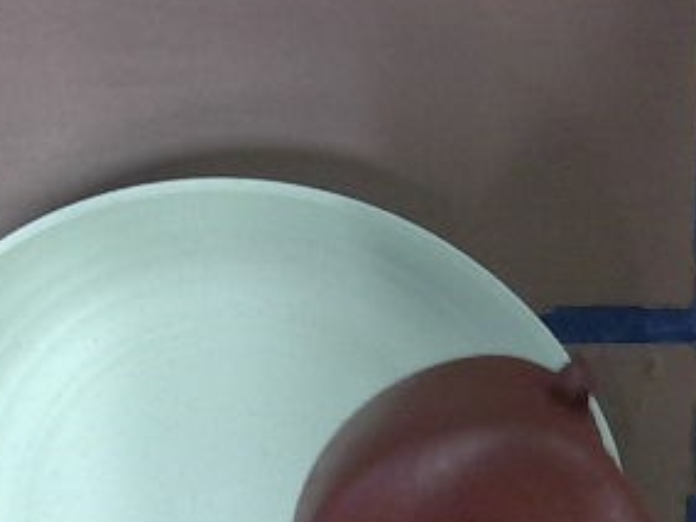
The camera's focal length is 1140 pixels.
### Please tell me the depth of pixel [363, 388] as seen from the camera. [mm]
294 mm.

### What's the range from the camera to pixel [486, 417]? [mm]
Somewhere near 139 mm.

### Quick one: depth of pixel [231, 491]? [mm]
Roughly 301 mm from the viewpoint.

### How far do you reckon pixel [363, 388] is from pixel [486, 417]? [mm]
The distance is about 156 mm.

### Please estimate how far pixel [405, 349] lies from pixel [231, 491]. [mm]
That's roughly 61 mm.

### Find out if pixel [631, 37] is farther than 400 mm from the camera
no

